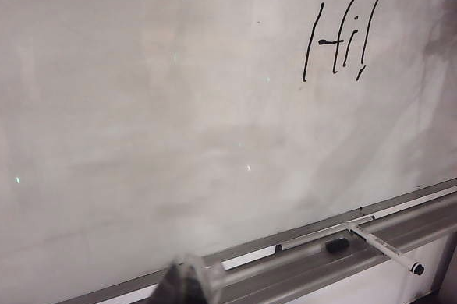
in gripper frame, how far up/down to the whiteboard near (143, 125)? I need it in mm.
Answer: 80 down
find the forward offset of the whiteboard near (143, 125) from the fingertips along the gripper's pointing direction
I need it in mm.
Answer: 240
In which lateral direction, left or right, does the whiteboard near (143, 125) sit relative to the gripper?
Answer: left
